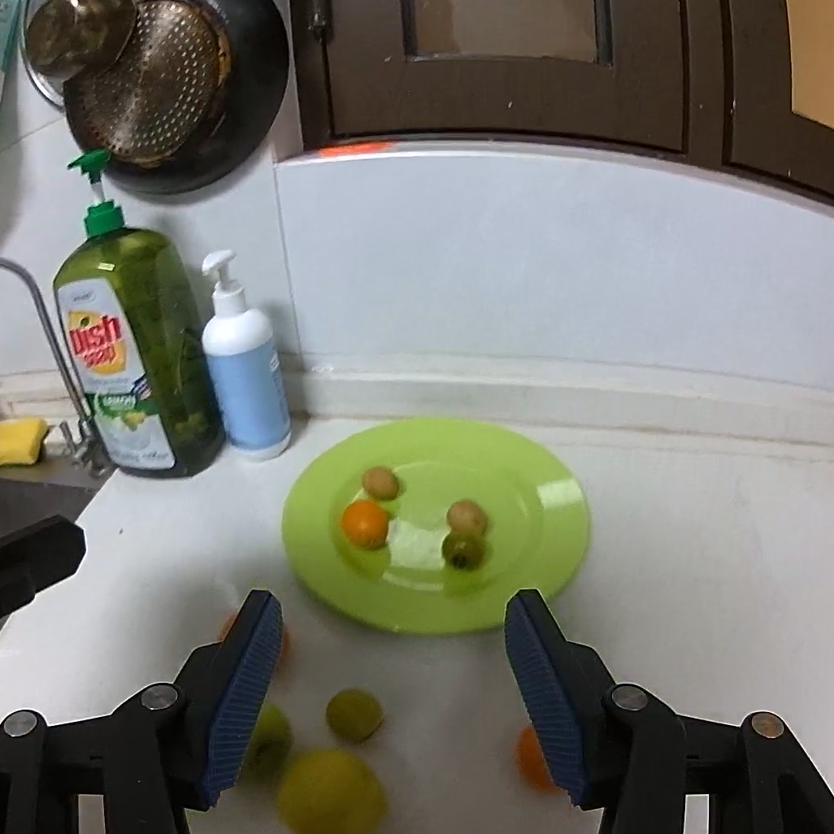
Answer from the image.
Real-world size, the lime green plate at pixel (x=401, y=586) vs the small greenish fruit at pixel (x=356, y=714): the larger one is the lime green plate.
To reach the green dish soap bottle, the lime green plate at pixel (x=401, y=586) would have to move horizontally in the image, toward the left.
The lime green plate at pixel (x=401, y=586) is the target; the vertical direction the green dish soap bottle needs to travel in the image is down.
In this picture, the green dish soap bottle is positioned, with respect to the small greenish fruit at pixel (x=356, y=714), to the left.
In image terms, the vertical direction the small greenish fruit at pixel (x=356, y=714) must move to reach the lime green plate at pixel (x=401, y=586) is up.
